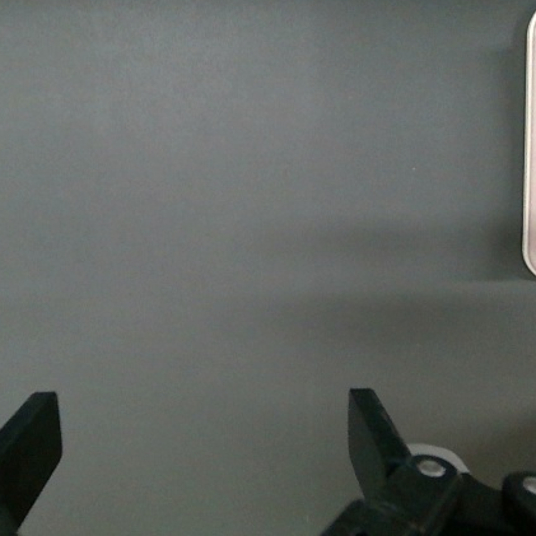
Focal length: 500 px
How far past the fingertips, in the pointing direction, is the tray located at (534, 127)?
Approximately 31.3 cm.

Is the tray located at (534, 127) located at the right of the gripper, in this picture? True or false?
True.

